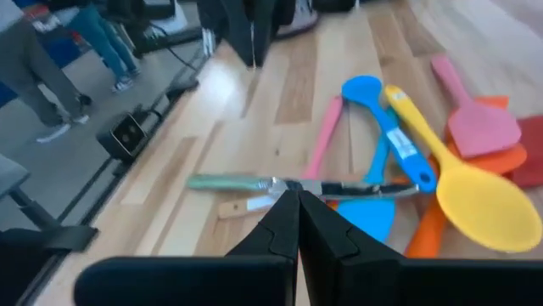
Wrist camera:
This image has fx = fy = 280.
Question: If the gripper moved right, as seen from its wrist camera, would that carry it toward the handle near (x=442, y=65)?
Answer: yes

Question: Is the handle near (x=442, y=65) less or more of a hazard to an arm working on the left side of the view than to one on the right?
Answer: less

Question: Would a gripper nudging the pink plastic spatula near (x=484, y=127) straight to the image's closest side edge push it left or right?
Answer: right

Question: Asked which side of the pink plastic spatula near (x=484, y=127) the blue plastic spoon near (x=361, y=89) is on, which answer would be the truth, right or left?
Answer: left

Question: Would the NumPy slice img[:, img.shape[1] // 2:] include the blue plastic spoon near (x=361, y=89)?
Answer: yes

